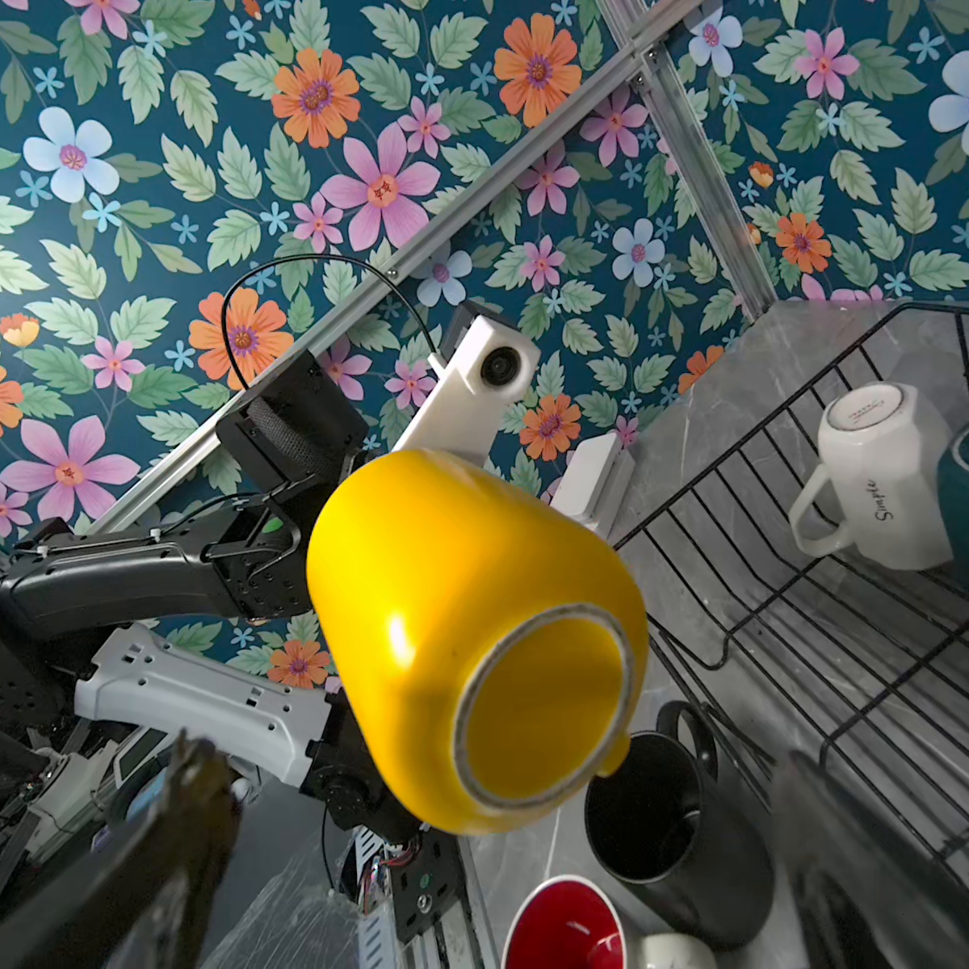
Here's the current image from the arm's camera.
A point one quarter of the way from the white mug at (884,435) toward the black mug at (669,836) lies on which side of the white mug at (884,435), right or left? left
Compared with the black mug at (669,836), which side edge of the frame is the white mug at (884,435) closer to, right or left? right
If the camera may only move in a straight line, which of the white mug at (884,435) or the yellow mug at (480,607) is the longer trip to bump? the white mug
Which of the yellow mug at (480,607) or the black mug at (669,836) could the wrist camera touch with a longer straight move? the black mug
